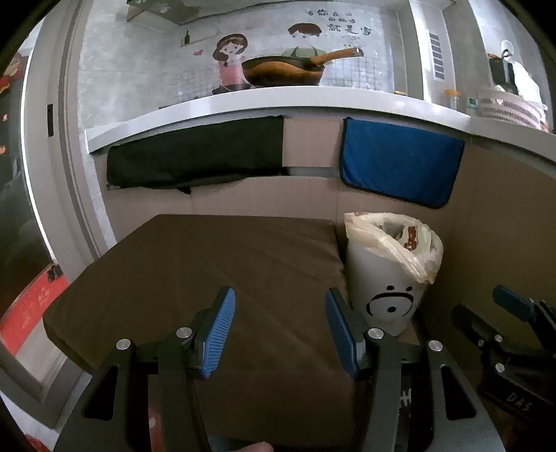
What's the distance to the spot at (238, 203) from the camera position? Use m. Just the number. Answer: 0.615
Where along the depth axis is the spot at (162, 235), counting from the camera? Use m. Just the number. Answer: 0.517
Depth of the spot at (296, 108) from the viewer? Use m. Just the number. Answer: 0.467
